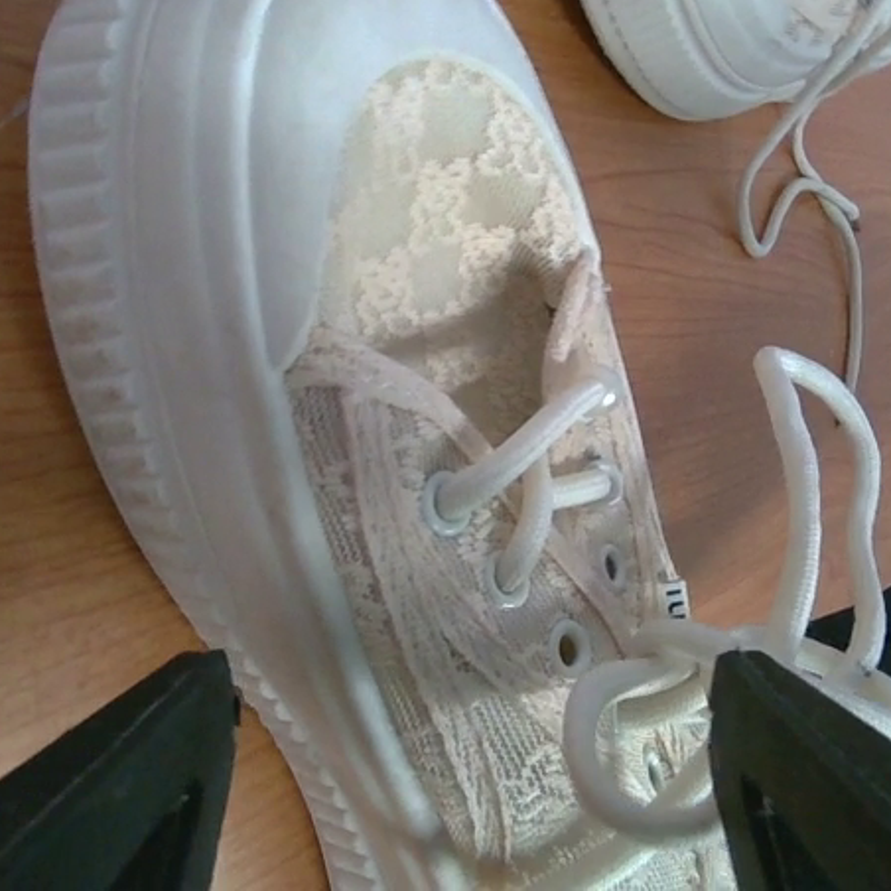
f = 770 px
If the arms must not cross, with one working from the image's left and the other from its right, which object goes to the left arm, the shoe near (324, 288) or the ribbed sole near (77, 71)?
the ribbed sole
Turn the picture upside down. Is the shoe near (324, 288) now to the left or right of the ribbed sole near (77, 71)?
left
